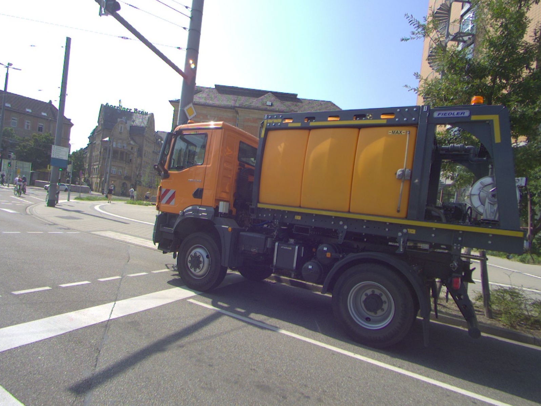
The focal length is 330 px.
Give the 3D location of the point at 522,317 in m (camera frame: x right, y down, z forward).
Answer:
(4.64, 2.05, 6.41)

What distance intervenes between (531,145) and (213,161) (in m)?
5.36

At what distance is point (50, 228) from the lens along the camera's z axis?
473 inches

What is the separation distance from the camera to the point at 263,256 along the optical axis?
5478mm

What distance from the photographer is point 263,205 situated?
17.4ft

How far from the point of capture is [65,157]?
20866mm

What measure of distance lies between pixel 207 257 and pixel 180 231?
0.82 meters

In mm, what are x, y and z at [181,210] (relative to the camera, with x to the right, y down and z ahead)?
(-1702, 133, 6243)

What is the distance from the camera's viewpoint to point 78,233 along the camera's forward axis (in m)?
11.6

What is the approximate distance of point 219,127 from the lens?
19.6ft

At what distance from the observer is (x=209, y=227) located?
657 centimetres

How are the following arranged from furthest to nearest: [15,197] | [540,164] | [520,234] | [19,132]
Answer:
[19,132]
[15,197]
[540,164]
[520,234]

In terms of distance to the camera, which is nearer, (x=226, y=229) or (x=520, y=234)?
(x=520, y=234)

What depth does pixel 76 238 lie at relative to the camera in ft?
33.8

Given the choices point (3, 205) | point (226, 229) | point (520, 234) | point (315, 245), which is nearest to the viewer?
point (520, 234)

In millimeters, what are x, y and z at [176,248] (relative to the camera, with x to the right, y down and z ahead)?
(-2099, 977, 7304)

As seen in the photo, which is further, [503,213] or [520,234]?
[503,213]

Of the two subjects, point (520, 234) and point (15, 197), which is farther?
point (15, 197)

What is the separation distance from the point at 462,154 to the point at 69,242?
981 centimetres

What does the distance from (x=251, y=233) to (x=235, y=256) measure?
1.71 ft

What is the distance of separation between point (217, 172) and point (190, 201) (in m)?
0.78

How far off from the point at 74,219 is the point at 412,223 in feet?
51.8

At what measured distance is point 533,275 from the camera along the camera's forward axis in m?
14.4
